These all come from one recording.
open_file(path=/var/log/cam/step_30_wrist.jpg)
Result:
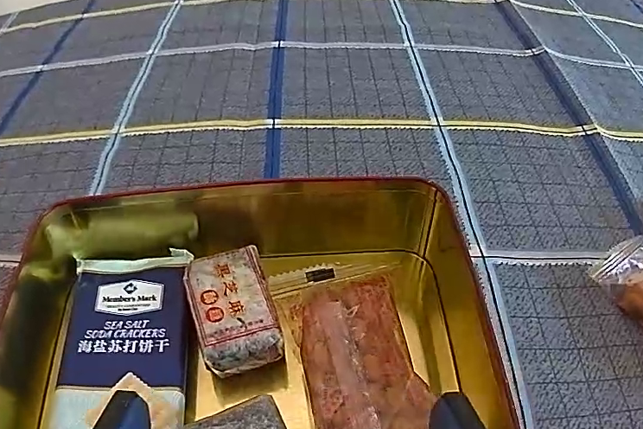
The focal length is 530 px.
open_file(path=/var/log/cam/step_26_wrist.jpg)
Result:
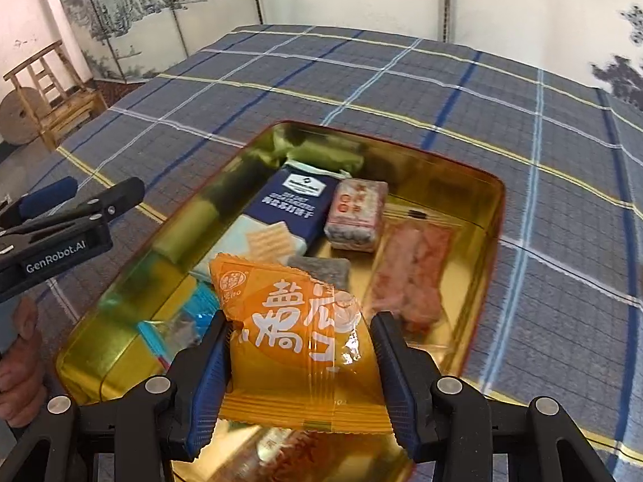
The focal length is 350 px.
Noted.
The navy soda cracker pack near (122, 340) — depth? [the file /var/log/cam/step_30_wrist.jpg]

~0.209 m.

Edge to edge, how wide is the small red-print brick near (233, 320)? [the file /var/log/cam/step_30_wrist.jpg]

~0.032 m.

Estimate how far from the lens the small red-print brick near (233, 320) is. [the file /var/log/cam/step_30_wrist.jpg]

~0.206 m.

